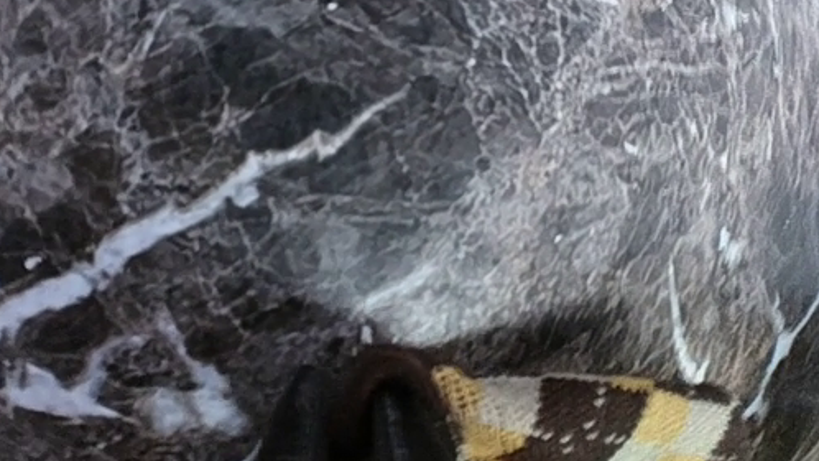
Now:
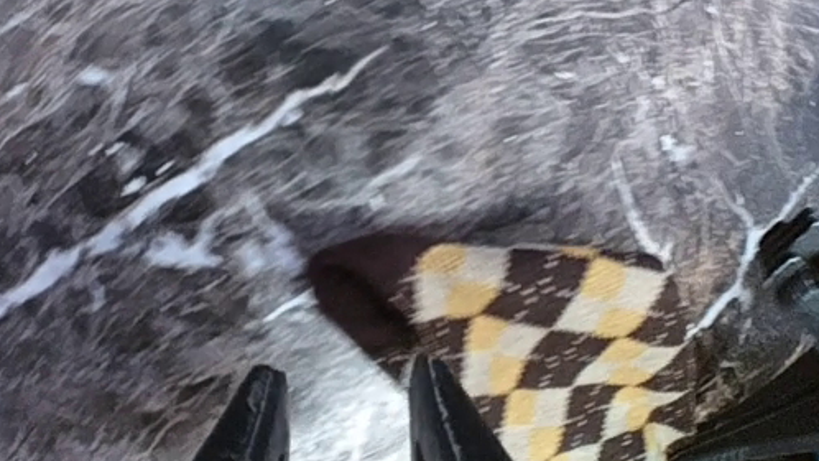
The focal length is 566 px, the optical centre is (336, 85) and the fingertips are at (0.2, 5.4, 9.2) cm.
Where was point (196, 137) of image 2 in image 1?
[88, 215]
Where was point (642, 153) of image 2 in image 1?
[698, 253]
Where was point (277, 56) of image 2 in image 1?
[232, 91]
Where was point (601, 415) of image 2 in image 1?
out of view
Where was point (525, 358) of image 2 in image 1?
out of view
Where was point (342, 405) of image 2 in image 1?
out of view
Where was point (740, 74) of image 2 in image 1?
[795, 151]
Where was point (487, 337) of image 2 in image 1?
out of view
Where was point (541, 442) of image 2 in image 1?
out of view
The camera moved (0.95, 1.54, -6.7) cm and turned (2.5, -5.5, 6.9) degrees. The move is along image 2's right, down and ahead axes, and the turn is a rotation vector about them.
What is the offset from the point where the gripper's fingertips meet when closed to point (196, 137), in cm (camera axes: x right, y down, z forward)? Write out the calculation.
In image 1: (88, 215)
Lens distortion: noticeable, but triangulation still works here
Without the rotation = (88, 215) rotated by (-2.5, 5.5, -6.9) degrees = (166, 261)
Parallax in y = 261 - 137 = 124 px
Pixels from centre = 261 - 85 = 176 px
Depth = (focal length * move down - pixels from centre * move ahead) / parallax = (566 * 1.54 - 176 * (-6.7)) / 124 = (871.64 - (-1179.2)) / 124 = 2050.84 / 124 = 16.5 cm
Right of the camera = (x - centre x) * depth / focal length = (196 - 336) * 16.5 / 566 = -4.1 cm
Down from the camera = (y - centre y) * depth / focal length = (137 - 85) * 16.5 / 566 = 1.5 cm
Offset = (right, down, depth) - fingertips = (-4.1, 1.5, 16.5) - (0.2, 5.4, 9.2) = (-4.3, -3.9, 7.3) cm
Between the fingers? no
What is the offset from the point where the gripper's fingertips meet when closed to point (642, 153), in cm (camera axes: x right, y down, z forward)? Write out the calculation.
In image 1: (698, 253)
Lens distortion: too large to triangulate
Estimated depth: about 19.4 cm
Right of the camera: about 11.7 cm
Down from the camera: about 2.6 cm
Offset = (right, down, depth) - fingertips = (11.7, 2.6, 19.4) - (0.2, 5.4, 9.2) = (11.5, -2.8, 10.2) cm
Between the fingers? no
